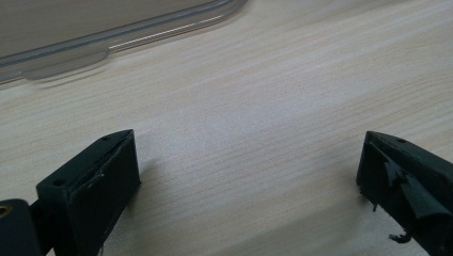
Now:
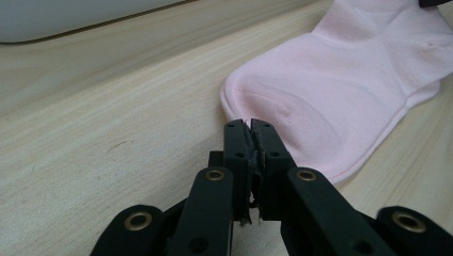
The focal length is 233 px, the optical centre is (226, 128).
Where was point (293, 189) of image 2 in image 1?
on the gripper
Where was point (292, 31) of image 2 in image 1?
out of view
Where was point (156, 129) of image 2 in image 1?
[441, 46]
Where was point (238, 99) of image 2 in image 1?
out of view
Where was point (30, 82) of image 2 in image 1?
[333, 0]
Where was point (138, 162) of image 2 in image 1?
[430, 67]
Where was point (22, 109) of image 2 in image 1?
[334, 17]
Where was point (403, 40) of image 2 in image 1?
out of view
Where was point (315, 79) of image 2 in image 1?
out of view
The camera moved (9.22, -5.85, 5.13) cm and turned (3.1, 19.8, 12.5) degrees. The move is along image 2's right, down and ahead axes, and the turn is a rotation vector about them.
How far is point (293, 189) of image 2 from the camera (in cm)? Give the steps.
Same point in image 1: it moves with the camera, so can't triangulate
Estimated depth ≈ 6.2 cm
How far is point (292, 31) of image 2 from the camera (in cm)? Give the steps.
Same point in image 1: out of view, so can't triangulate
Estimated depth ≈ 17.9 cm
